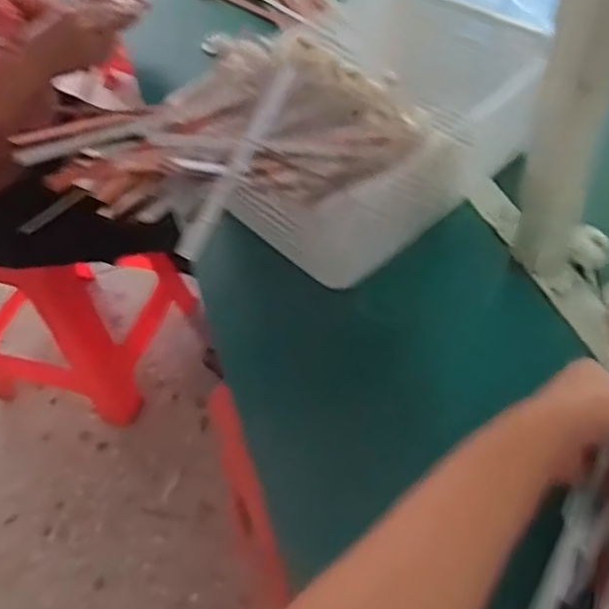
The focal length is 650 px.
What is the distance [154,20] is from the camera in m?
1.30

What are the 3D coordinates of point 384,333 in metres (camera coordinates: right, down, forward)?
(0.083, 0.028, 0.673)

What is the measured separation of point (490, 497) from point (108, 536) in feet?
3.69

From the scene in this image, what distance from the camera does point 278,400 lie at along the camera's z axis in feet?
2.21

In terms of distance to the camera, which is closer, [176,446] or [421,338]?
[421,338]

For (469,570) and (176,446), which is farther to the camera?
(176,446)

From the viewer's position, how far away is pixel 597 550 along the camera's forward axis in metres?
0.42

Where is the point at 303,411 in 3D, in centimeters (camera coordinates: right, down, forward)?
(0.0, 10.6, 67.3)

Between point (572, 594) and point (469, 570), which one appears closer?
point (469, 570)

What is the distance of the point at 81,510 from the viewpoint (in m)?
1.38

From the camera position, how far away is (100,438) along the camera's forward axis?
4.764ft

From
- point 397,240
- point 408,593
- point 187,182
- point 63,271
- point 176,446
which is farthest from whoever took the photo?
point 176,446

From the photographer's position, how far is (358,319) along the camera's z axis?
674mm

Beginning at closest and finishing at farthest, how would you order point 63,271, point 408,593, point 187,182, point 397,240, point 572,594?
1. point 408,593
2. point 572,594
3. point 187,182
4. point 397,240
5. point 63,271

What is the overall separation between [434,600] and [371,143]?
14.59 inches

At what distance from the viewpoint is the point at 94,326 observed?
138.1 cm

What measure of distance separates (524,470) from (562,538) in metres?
0.07

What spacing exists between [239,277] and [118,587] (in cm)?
85.1

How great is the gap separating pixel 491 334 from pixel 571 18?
1.063 feet

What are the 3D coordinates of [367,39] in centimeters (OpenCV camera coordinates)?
(8.4, -35.4, 82.2)

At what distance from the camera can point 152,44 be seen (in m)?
1.25

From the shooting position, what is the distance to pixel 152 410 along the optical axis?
58.03 inches

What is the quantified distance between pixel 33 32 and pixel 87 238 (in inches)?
21.46
